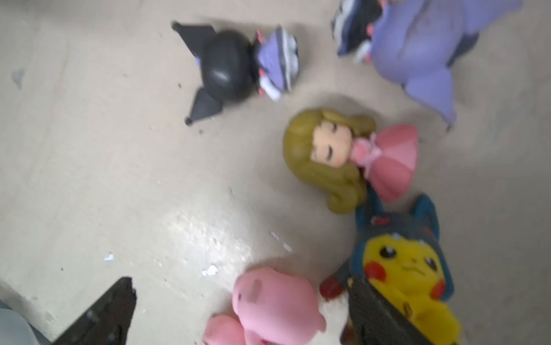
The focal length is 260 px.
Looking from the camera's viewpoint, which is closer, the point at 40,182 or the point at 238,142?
the point at 238,142

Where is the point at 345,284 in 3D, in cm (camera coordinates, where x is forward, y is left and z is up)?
(14.1, -3.4, -5.2)

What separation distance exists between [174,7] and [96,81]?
8.0cm

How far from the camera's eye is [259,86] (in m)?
0.135

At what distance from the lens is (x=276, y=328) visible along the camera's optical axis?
133 mm

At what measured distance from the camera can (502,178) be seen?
0.134 metres

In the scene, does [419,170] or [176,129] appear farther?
[176,129]

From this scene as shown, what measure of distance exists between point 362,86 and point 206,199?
0.110 metres

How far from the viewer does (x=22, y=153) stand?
19.0 centimetres

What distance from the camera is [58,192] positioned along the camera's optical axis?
184 mm

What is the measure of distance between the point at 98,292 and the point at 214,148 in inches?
5.31

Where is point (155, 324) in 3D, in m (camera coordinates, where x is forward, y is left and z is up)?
(0.173, 0.082, -0.096)

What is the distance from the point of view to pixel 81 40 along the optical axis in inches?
6.88

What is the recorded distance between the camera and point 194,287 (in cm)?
16.6

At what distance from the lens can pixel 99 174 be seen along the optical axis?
17.6 centimetres

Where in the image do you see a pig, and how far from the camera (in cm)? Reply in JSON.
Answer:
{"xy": [275, 307], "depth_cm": 13.2}

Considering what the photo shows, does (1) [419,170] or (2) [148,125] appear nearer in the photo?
(1) [419,170]

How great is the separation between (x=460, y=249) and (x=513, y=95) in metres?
0.071
